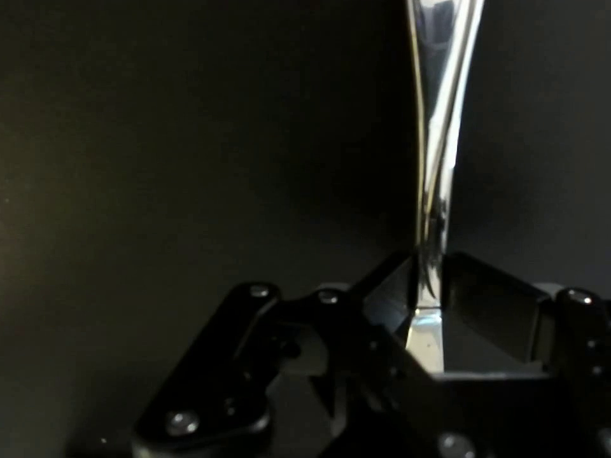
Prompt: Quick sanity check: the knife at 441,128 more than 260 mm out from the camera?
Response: no

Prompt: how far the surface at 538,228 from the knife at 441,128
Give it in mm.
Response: The vector from the surface at 538,228 to the knife at 441,128 has a length of 58 mm.

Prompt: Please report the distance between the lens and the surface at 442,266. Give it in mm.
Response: The surface at 442,266 sits 159 mm from the camera.

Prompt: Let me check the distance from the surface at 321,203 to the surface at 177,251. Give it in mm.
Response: distance from the surface at 321,203 to the surface at 177,251 is roughly 59 mm

